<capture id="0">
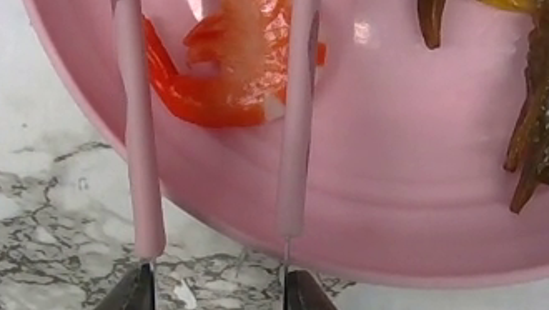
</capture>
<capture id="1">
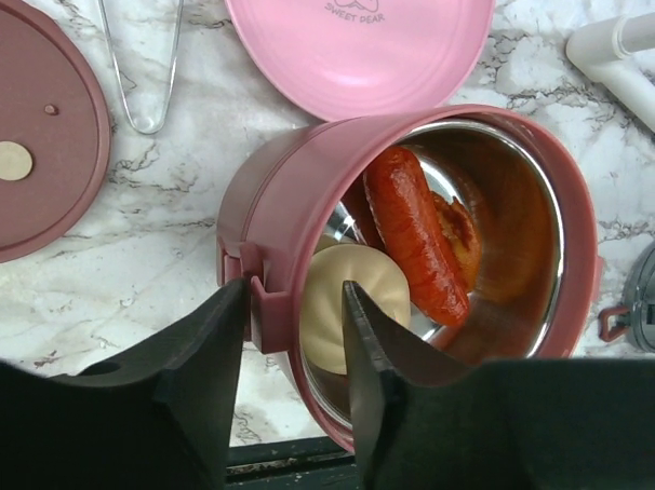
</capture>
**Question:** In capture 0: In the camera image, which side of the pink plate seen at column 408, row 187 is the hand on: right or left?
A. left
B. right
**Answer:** A

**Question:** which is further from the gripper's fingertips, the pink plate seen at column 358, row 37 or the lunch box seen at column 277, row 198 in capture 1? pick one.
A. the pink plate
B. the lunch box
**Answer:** A

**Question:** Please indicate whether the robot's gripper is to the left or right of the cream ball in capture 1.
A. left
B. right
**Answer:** A

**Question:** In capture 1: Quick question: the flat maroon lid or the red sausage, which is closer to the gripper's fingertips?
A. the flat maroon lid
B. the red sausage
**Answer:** B

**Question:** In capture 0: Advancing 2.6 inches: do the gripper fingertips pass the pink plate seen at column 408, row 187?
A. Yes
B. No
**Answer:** A

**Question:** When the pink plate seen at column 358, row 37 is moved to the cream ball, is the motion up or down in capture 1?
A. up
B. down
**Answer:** B

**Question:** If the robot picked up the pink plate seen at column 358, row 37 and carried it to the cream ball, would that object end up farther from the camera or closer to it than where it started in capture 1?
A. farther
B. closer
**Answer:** B

